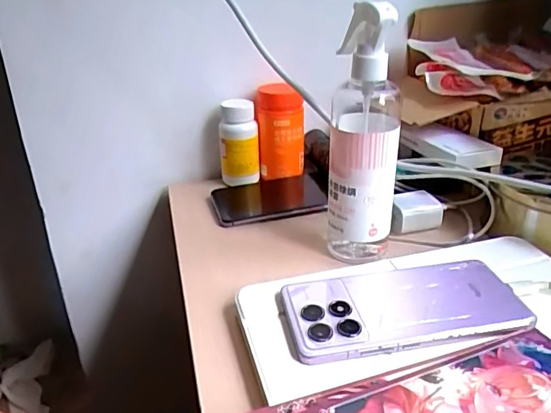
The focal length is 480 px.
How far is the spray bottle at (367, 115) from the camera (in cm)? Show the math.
Edges: (371, 1), (360, 261)
Physical size parallel to the image plane ≈ 21.5 cm
Apparent size = √((371 − 360)² + (261 − 1)²) = 260 px
Depth = focal length × physical size / apparent size = 480 × 21.5 / 260 = 39.7 cm
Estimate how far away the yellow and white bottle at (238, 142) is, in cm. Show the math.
Edges: (236, 98), (241, 185)
Physical size parallel to the image plane ≈ 10.0 cm
Apparent size = √((241 − 236)² + (185 − 98)²) = 87 px
Depth = focal length × physical size / apparent size = 480 × 10.0 / 87 = 55.2 cm
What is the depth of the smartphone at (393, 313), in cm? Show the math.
Edges: (289, 326), (514, 292)
Physical size parallel to the image plane ≈ 15.4 cm
Apparent size = √((514 − 289)² + (326 − 292)²) = 228 px
Depth = focal length × physical size / apparent size = 480 × 15.4 / 228 = 32.4 cm
